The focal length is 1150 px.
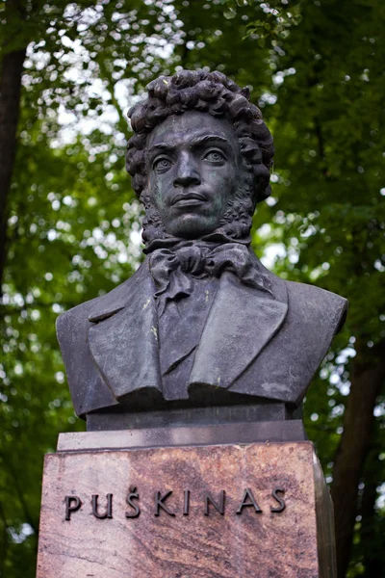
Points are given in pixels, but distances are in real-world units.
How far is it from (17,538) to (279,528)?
30.3 feet

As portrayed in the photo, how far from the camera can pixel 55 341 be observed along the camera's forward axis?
14648 millimetres

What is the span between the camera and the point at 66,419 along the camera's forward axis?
15.1m

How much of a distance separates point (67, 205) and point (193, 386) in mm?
9697

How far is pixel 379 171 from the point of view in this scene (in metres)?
10.7

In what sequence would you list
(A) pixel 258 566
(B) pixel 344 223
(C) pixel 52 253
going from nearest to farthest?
(A) pixel 258 566 → (B) pixel 344 223 → (C) pixel 52 253

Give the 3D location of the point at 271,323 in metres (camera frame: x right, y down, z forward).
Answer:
(0.41, 0.18, 5.93)

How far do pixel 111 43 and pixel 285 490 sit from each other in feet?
21.8

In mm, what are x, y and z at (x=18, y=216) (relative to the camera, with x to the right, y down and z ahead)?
(-2009, -840, 13312)

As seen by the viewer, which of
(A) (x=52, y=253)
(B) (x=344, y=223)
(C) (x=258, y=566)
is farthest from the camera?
(A) (x=52, y=253)

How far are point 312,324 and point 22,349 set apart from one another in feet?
29.7

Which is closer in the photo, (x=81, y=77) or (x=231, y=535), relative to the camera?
(x=231, y=535)

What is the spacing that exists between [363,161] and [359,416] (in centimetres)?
251

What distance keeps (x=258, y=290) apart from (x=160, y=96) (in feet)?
4.22

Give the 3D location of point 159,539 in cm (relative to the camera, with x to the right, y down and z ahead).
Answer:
(-16, 118, 541)

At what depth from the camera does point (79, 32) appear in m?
10.8

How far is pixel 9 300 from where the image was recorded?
15.0m

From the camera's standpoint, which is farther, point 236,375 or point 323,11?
point 323,11

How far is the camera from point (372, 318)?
419 inches

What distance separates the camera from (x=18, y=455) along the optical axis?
1349 centimetres

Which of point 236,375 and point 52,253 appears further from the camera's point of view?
point 52,253

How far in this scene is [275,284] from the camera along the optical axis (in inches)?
248

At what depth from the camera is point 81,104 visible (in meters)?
11.7
